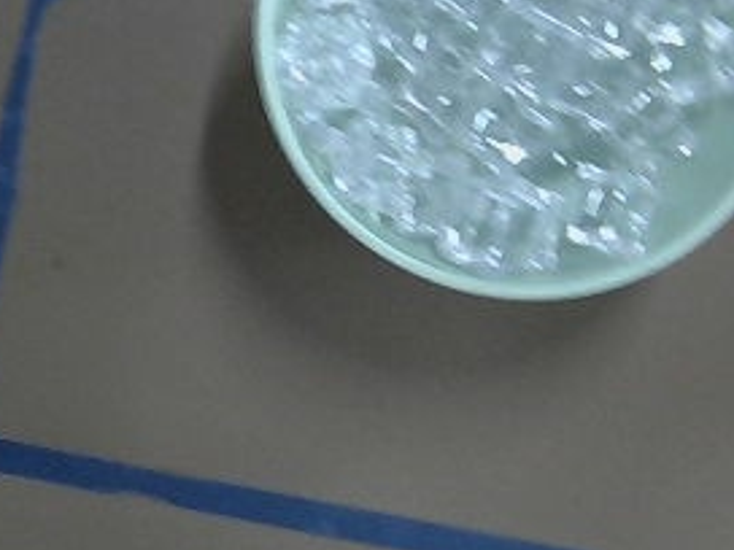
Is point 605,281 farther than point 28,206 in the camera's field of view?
No

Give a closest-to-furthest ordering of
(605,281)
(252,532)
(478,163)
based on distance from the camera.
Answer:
(605,281) < (478,163) < (252,532)

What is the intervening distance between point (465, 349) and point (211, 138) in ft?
0.312

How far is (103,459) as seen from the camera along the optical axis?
0.351m

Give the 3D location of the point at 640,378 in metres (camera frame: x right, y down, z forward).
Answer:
(0.079, 0.030, 0.370)

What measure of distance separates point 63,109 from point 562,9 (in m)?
0.141

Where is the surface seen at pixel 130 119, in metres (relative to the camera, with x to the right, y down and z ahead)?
(-0.068, -0.045, 0.353)

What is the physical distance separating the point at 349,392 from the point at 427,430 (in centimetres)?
2.5

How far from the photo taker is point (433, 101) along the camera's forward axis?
0.333 meters

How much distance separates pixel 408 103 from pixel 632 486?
13.1 cm

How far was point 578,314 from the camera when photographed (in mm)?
368

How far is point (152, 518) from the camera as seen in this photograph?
35.3 centimetres

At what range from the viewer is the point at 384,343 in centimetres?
36.1

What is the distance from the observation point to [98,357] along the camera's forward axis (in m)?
0.351

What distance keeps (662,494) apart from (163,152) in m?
0.175

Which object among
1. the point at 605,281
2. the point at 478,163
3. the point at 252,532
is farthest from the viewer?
the point at 252,532

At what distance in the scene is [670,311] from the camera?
37.2 cm

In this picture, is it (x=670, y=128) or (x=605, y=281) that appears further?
(x=670, y=128)

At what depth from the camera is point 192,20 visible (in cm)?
35.5

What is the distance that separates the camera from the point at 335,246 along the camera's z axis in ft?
1.181

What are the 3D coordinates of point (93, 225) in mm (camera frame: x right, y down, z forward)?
(-78, -14, 352)

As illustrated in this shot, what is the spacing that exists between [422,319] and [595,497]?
0.235ft

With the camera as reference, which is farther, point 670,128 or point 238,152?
point 238,152
